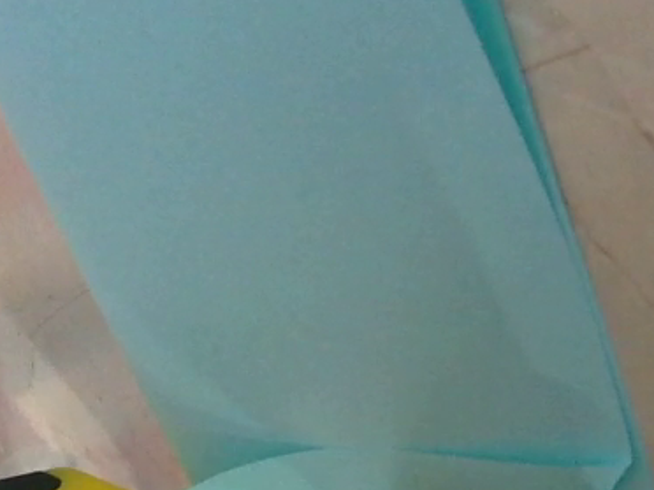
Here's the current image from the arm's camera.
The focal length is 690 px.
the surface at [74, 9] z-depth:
4.4 in
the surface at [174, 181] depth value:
4.2 in
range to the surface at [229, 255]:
4.0 in
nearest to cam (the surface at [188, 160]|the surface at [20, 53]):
the surface at [188, 160]
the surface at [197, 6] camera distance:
3.5 in
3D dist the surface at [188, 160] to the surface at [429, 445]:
2.1 in
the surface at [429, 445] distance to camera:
3.1 in
